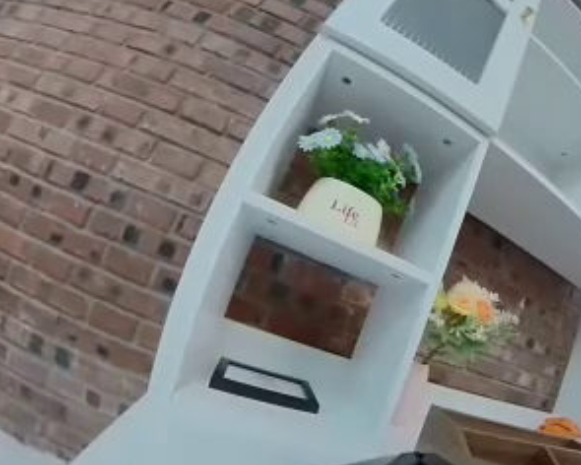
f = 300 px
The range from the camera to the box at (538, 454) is 134 millimeters.
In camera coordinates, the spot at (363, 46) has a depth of 403 millimeters.
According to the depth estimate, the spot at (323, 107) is 536 millimeters from the camera.
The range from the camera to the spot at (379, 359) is 408 millimeters.
